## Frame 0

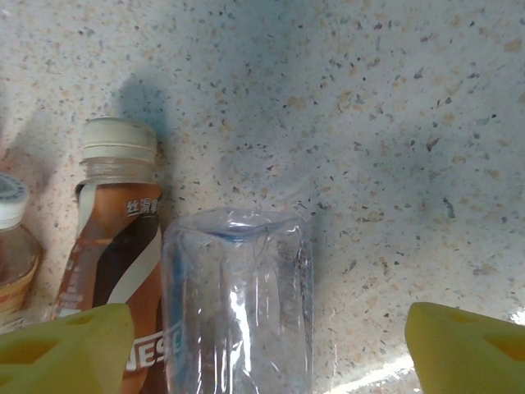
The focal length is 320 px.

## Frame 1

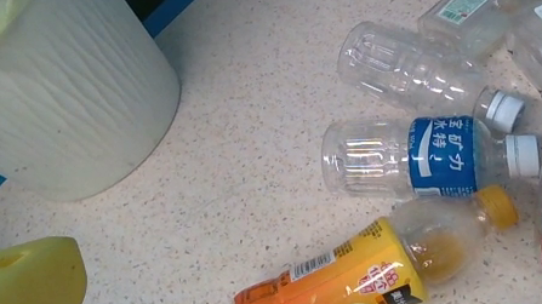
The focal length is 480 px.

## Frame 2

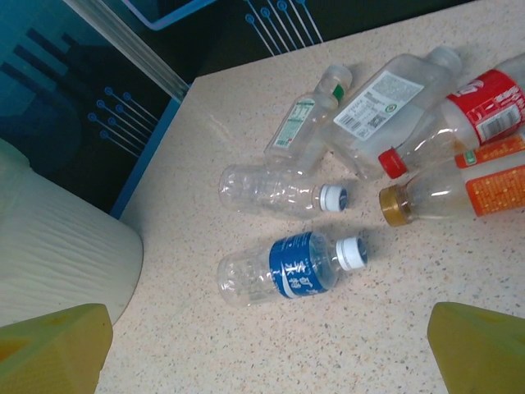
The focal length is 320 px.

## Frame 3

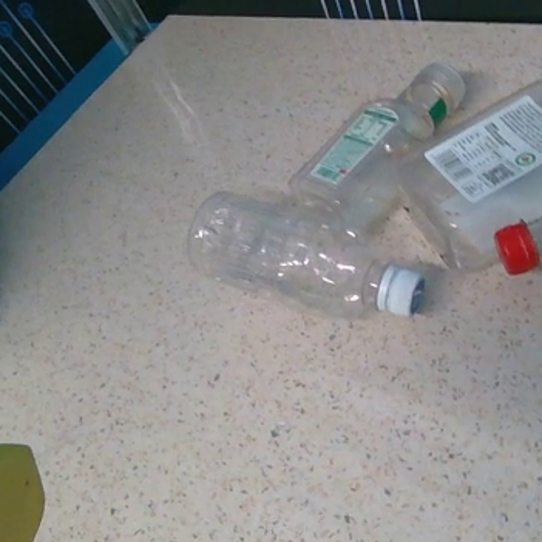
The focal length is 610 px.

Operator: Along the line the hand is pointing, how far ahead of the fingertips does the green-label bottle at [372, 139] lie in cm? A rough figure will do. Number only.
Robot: 35
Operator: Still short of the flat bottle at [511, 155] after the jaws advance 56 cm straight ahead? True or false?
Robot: False
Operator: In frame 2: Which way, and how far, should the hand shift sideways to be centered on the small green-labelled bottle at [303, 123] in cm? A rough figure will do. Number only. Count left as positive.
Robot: -5
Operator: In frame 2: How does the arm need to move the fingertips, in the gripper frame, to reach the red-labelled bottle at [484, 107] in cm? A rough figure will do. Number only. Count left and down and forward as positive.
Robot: -19, -2, 22
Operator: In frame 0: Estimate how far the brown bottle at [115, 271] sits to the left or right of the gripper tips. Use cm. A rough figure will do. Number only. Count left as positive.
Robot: 6
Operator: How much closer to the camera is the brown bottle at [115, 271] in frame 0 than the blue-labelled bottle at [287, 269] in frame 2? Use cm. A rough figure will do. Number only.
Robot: 18
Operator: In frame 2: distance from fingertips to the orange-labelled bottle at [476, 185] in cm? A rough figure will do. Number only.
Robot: 24
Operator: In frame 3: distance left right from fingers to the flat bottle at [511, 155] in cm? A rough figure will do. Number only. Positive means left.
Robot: -12
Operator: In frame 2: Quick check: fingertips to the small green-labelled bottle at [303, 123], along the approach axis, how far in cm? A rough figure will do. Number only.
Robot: 34
